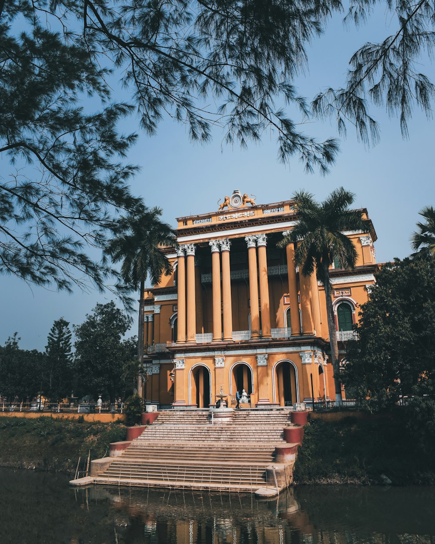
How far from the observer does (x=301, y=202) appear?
93.5 feet

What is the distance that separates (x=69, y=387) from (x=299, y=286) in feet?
110

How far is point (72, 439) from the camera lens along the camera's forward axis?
27.7 metres

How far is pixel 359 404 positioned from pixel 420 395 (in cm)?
305

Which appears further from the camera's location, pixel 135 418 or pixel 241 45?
pixel 135 418

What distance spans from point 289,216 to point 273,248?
458 centimetres

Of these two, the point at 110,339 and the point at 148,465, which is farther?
the point at 110,339

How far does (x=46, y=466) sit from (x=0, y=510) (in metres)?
10.9

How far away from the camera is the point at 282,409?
89.2 ft

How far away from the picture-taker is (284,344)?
1222 inches

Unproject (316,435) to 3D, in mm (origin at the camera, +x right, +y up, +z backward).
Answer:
(4842, -8028, -22406)

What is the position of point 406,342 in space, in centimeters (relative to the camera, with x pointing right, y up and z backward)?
(836, -313, -2020)

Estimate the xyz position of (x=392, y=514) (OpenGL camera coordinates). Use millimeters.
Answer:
(5280, -7331, -13781)

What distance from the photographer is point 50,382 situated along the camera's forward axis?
50844 millimetres

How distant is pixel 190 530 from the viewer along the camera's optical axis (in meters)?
12.8

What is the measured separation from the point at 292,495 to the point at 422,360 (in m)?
8.10

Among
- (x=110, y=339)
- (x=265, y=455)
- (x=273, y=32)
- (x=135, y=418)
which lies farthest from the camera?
(x=110, y=339)

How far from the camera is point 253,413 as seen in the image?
2673 cm

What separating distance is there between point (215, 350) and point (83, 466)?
11757 millimetres

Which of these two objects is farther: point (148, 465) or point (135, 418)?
point (135, 418)

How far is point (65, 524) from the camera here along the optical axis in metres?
13.5

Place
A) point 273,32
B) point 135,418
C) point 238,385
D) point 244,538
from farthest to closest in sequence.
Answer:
1. point 238,385
2. point 135,418
3. point 244,538
4. point 273,32

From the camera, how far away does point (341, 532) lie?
478 inches
